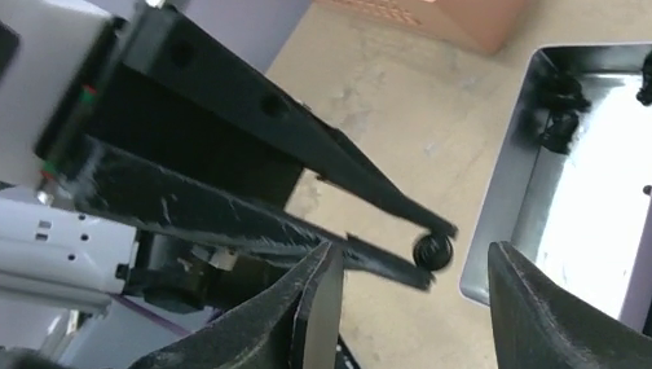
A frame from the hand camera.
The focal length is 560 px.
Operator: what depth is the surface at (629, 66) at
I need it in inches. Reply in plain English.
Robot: Looks like 14.3 inches.
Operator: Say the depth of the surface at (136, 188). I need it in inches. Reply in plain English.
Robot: It's about 7.1 inches away.
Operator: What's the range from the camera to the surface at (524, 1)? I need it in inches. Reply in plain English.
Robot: It's roughly 18.6 inches from the lens.
